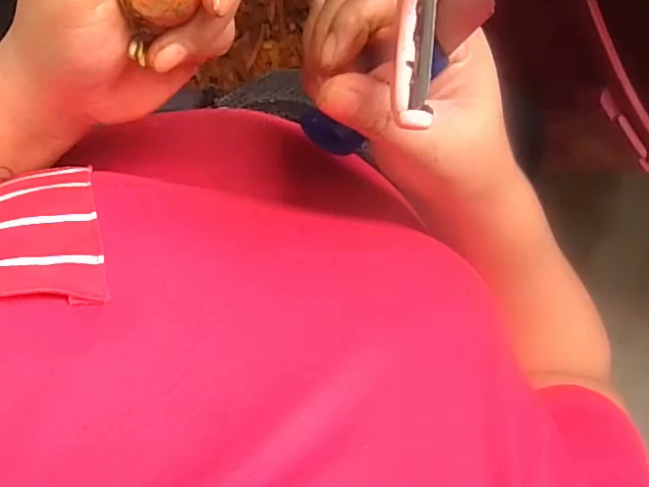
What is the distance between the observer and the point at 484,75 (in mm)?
247

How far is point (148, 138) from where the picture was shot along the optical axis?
31.9cm

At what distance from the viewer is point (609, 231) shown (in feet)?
4.147

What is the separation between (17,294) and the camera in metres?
0.191

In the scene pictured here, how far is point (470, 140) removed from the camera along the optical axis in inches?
9.82

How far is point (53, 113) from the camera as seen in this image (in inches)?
8.89

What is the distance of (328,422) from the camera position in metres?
0.208

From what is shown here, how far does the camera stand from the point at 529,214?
0.305m
